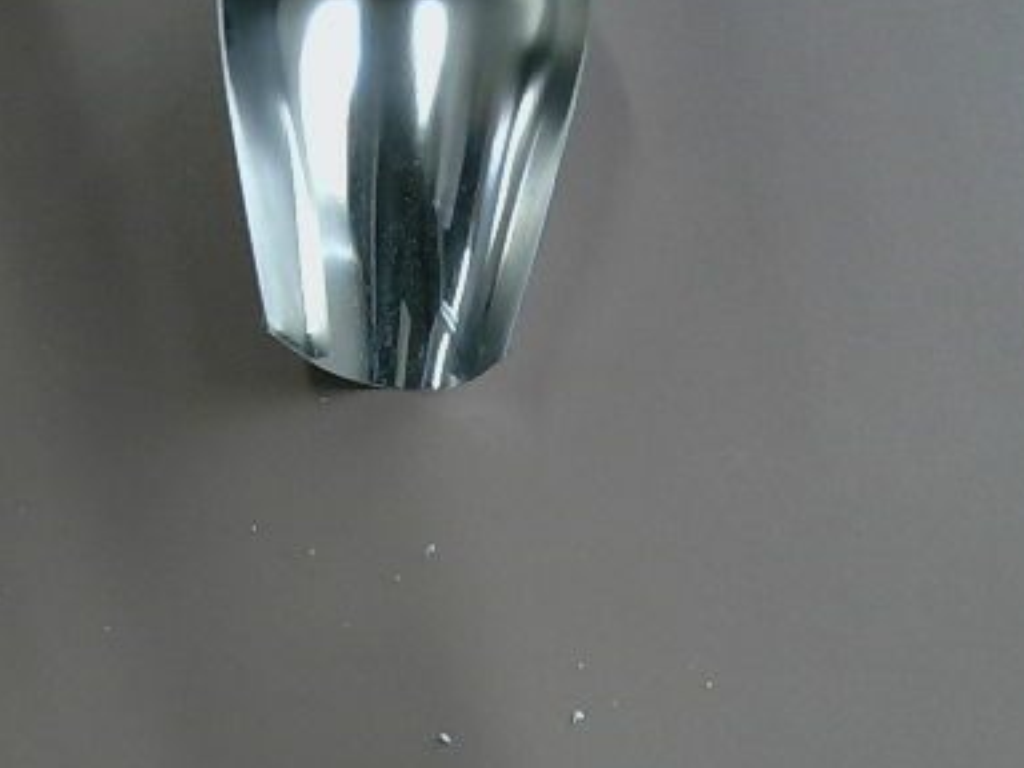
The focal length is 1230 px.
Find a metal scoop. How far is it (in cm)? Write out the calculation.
Pixel: (404, 102)
Edges: (230, 114), (572, 114)
Apparent span = 572 − 230 = 342 px
Real span ≈ 8.9 cm
Distance from the camera = focal length × real span ÷ apparent span = 1230 × 8.9 ÷ 342 = 32.0 cm
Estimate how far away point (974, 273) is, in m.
0.336
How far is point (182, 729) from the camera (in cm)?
36.8
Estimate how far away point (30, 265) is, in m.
0.368
